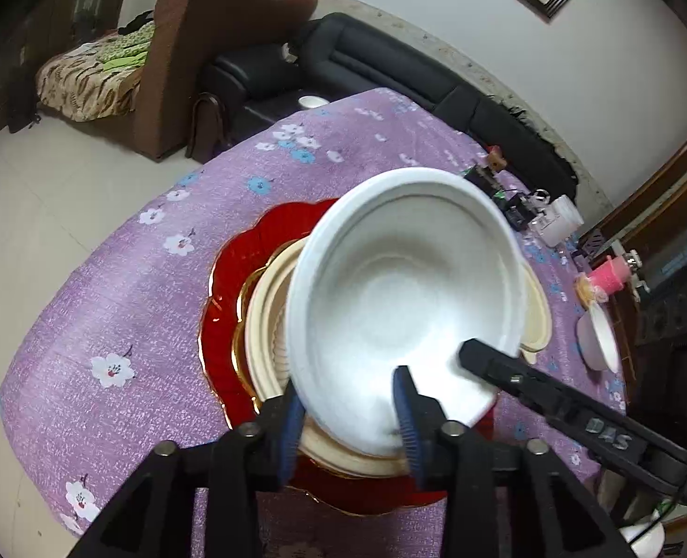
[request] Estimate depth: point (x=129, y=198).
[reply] 95cm
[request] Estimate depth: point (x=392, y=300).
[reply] 15cm
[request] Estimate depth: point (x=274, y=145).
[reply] 27cm
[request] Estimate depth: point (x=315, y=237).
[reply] 10cm
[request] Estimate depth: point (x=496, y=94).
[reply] 123cm
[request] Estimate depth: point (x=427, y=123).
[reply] 56cm
